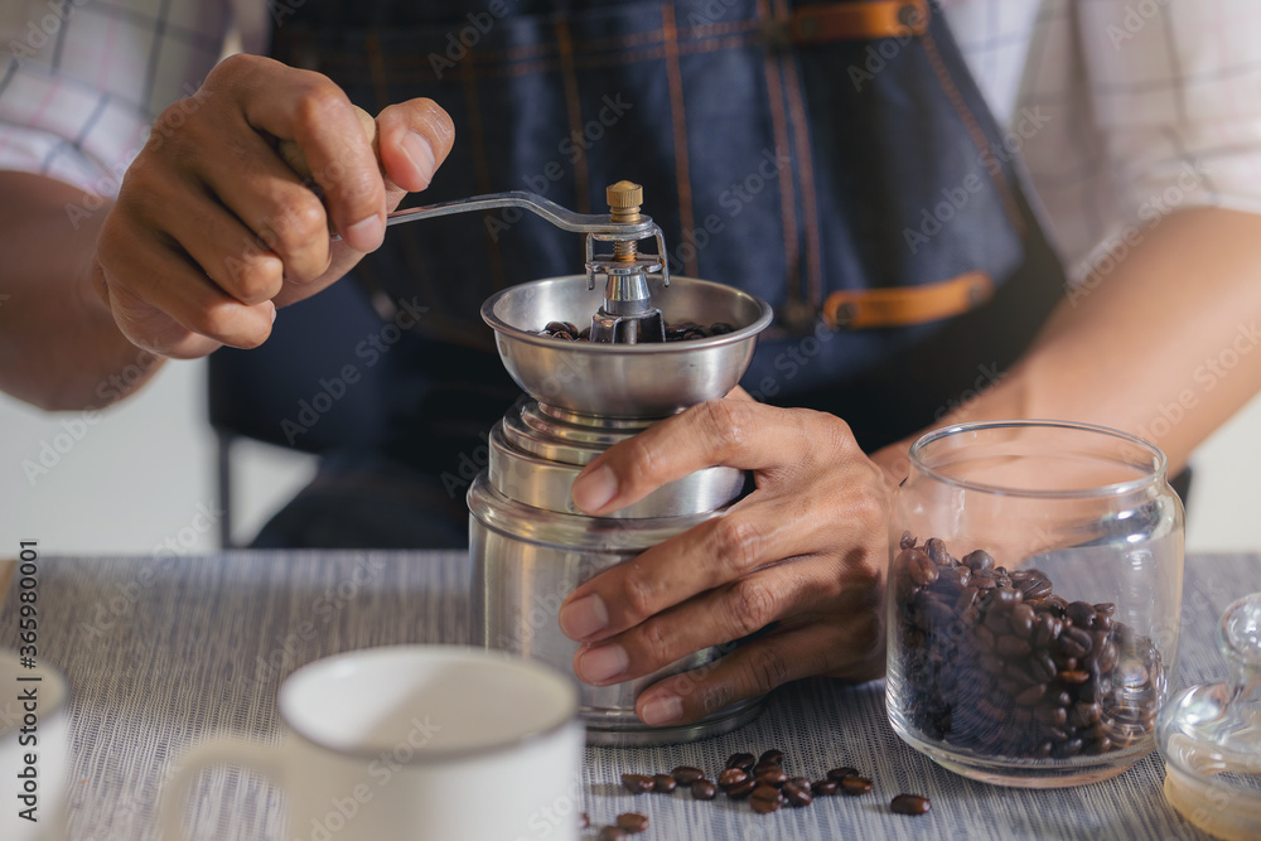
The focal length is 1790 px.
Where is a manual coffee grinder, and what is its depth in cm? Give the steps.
Position in the image: (590, 424)
Edges: (590, 742), (621, 182)
Apparent size = √((621 − 590)² + (742 − 182)²) = 561 px
Real size ≈ 18.3 cm
Distance from the camera = focal length × real size / apparent size = 1790 × 18.3 / 561 = 58.4 cm
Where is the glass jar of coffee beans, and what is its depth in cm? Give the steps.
Position in the image: (1034, 600)
Edges: (1024, 784), (1042, 421)
Apparent size = √((1042 − 1024)² + (784 − 421)²) = 363 px
Real size ≈ 11.5 cm
Distance from the camera = focal length × real size / apparent size = 1790 × 11.5 / 363 = 56.7 cm
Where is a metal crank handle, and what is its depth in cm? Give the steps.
Position in the image: (530, 206)
Edges: (333, 233), (653, 226)
Apparent size = √((653 − 333)² + (233 − 226)²) = 320 px
Real size ≈ 10.5 cm
Distance from the camera = focal length × real size / apparent size = 1790 × 10.5 / 320 = 58.7 cm
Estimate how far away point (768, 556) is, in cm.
58.2
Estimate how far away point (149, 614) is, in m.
0.682
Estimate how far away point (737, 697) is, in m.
0.593
